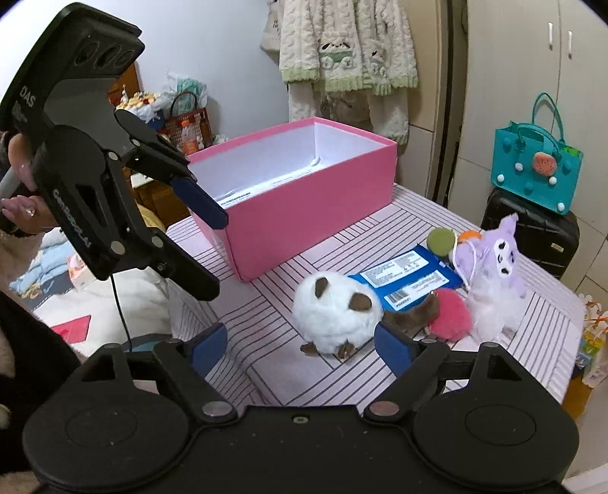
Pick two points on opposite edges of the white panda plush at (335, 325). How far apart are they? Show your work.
Physical size ≈ 6.8 cm
Endpoints: (331, 353), (343, 275)
Size in the image = √((343 − 331)² + (353 − 275)²) = 79 px
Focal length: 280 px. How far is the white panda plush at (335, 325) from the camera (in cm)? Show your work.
Distance from the camera = focal length × physical size ÷ size in the image = 280 × 6.8 ÷ 79 = 24.1 cm
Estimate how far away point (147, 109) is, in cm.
88.0
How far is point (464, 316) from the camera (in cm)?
23.2
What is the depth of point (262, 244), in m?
0.321
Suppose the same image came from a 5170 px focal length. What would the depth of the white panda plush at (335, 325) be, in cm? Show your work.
Distance from the camera = focal length × physical size ÷ size in the image = 5170 × 6.8 ÷ 79 = 445.0 cm
